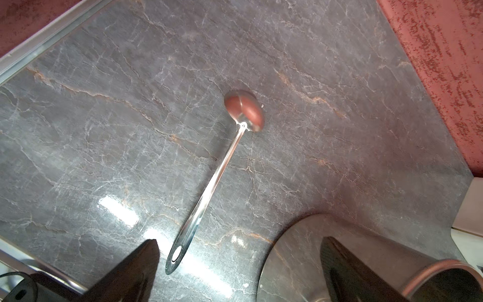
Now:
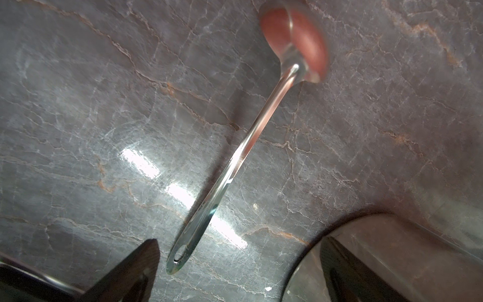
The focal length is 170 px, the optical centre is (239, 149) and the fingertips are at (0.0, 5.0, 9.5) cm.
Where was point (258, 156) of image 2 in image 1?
[230, 177]
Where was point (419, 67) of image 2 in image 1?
[321, 119]
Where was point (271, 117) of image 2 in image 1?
[234, 152]
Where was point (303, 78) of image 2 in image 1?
[250, 130]
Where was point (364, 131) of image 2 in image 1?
[297, 158]
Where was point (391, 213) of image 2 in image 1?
[327, 213]
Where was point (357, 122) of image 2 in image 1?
[291, 152]
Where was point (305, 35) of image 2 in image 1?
[248, 109]
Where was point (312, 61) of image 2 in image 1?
[254, 121]
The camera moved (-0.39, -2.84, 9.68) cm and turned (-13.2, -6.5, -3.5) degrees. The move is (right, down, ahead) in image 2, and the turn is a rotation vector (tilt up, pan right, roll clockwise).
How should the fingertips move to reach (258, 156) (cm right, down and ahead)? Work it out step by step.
In image 1: (230, 177)
Lens distortion: small, but non-square pixels can throw off triangulation
Depth by eye ≈ 17.7 cm
Right of the camera = (x - centre x) * depth / focal length = (258 - 239) * 17.7 / 170 = 2.0 cm
Down from the camera = (y - centre y) * depth / focal length = (156 - 149) * 17.7 / 170 = 0.7 cm
Offset = (right, down, depth) - fingertips = (2.0, 0.7, 17.7) - (0.0, 5.0, 9.5) = (2.0, -4.3, 8.2) cm
Between the fingers? no
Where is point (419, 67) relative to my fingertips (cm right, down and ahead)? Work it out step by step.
In image 1: (321, 119)
Lens distortion: small
Corrected for the turn = (321, 119) rotated by (13.2, 6.5, 3.5) degrees = (357, 79)
Parallax in x = 357 - 419 = -62 px
Pixels from centre = 357 - 239 = 118 px
Depth = (focal length * move right - pixels from centre * move ahead) / parallax = (170 * (-0.39) - 118 * 9.68) / (-62) = (-66.3 - 1142.24) / (-62) = -1208.54 / (-62) = 19.5 cm
Right of the camera ≈ 20.8 cm
Down from the camera ≈ -8.9 cm
Offset = (right, down, depth) - fingertips = (20.8, -8.9, 19.5) - (0.0, 5.0, 9.5) = (20.8, -13.9, 10.0) cm
Between the fingers? no
